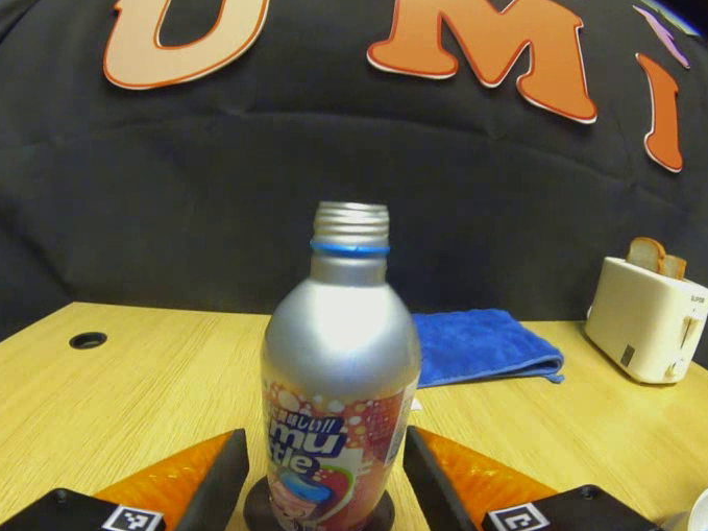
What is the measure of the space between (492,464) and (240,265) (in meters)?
0.39

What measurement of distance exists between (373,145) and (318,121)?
72mm

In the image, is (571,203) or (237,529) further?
(571,203)

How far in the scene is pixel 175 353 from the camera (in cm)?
32.2

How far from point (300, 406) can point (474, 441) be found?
0.672 ft

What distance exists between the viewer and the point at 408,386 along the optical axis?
99 millimetres

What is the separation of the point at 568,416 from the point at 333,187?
1.276 feet

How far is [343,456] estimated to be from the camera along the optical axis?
3.70 inches

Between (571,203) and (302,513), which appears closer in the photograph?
(302,513)

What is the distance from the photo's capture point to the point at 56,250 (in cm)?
36.3

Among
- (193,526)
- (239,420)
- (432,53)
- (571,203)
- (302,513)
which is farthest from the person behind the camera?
(571,203)

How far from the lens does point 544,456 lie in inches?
7.72

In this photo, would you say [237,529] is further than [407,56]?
No

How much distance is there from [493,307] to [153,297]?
512 mm

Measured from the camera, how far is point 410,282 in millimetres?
450

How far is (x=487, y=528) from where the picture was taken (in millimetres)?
59

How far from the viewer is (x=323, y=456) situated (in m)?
0.09

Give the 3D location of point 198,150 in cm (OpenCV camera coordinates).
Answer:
(-18.3, -16.4, 35.2)

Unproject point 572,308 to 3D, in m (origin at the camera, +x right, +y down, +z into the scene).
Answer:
(0.404, 0.075, 0.511)

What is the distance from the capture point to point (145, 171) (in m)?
0.35

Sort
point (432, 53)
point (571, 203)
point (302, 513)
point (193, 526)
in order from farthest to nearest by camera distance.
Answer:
point (571, 203)
point (432, 53)
point (302, 513)
point (193, 526)

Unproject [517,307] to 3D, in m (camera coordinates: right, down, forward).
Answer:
(0.266, 0.069, 0.489)

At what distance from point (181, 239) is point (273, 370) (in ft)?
1.19
